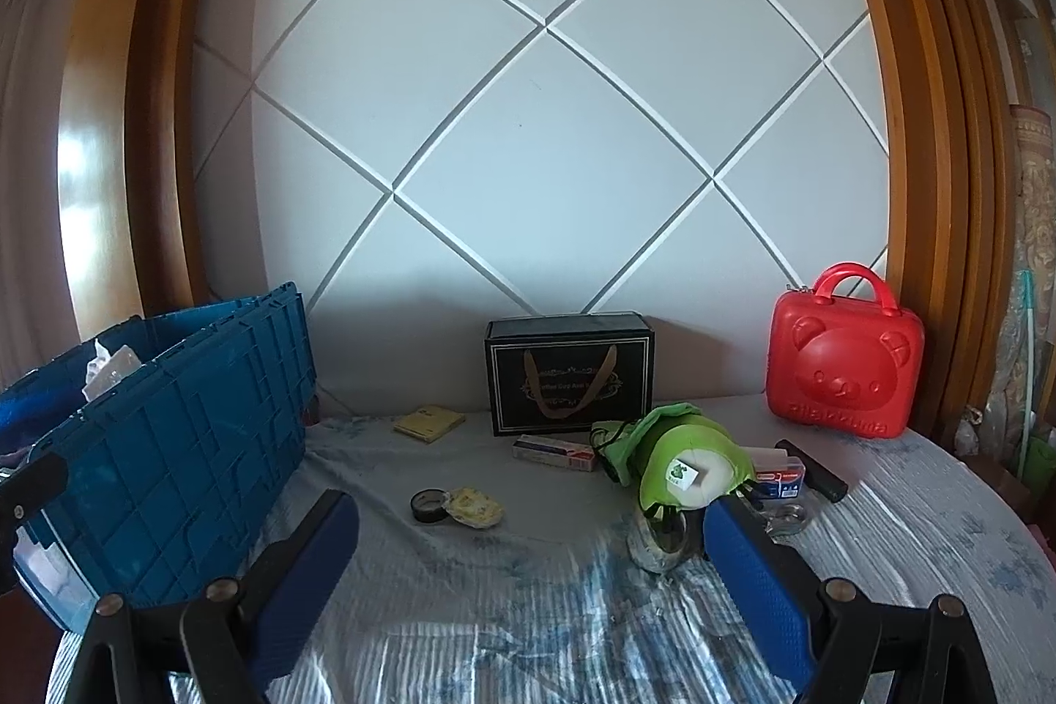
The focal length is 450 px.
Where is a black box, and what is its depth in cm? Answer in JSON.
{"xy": [550, 361], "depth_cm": 73.1}
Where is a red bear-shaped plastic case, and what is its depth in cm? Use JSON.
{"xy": [843, 358], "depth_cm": 61.9}
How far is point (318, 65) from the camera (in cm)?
64.9
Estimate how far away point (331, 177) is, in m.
0.74
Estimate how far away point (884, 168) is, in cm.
70.6
